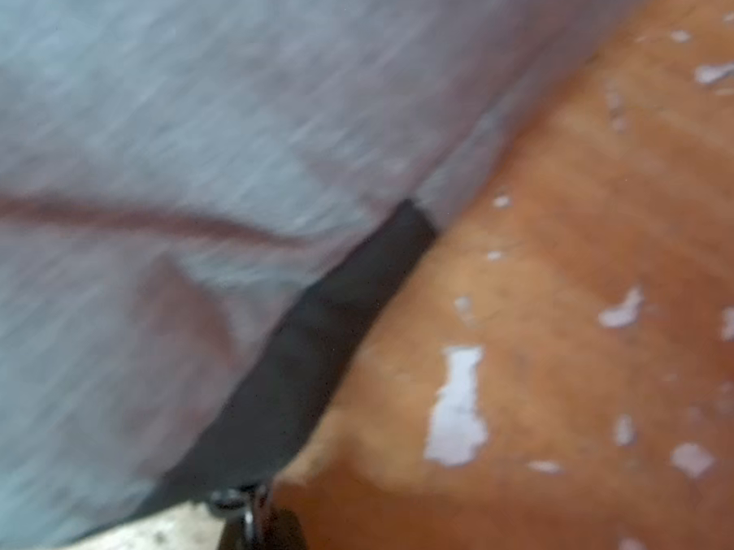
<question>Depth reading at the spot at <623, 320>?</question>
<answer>0.107 metres</answer>
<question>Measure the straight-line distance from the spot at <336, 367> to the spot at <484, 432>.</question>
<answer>0.028 metres</answer>
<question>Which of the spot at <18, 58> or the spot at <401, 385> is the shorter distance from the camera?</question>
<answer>the spot at <18, 58></answer>
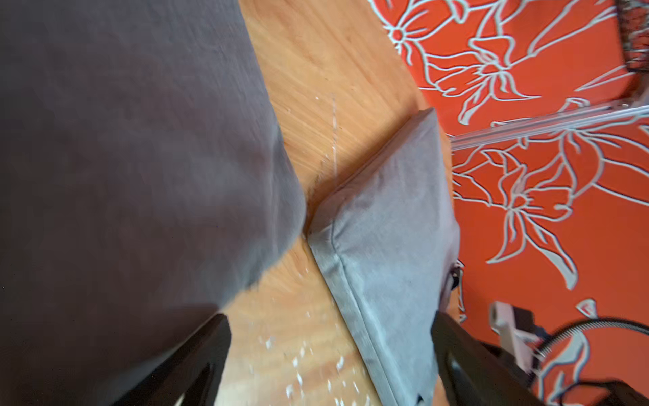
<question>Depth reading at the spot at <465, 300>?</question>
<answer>0.667 metres</answer>
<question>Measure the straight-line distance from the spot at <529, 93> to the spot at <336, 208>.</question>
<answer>0.641 metres</answer>
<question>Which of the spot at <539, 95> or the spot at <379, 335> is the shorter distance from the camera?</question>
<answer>the spot at <379, 335></answer>
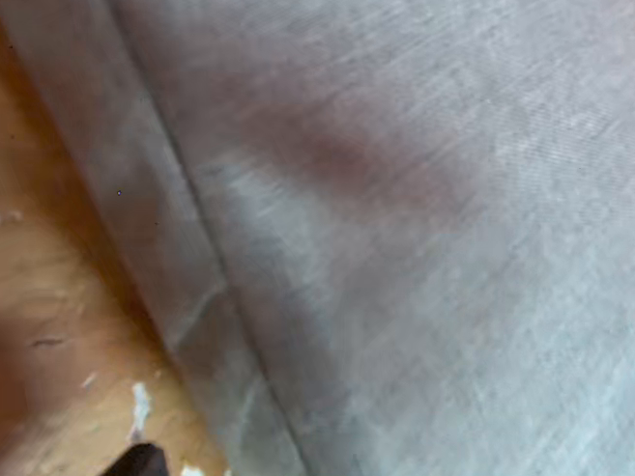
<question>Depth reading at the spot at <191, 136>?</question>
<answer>0.095 metres</answer>
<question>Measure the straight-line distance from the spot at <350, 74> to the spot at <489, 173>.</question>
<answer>0.034 metres</answer>
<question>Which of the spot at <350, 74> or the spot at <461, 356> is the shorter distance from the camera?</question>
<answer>the spot at <350, 74></answer>
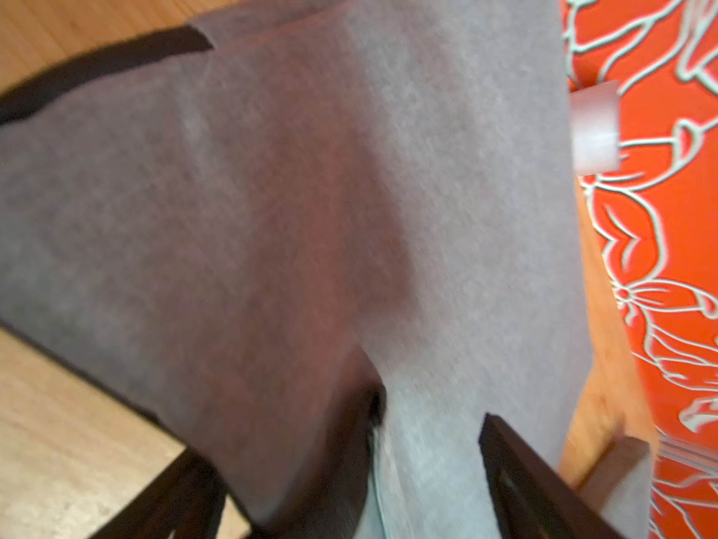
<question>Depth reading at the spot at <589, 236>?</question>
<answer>0.452 metres</answer>
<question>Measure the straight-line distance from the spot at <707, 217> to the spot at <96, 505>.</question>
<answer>0.645 metres</answer>
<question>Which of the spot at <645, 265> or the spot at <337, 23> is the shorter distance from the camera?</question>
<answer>the spot at <337, 23></answer>
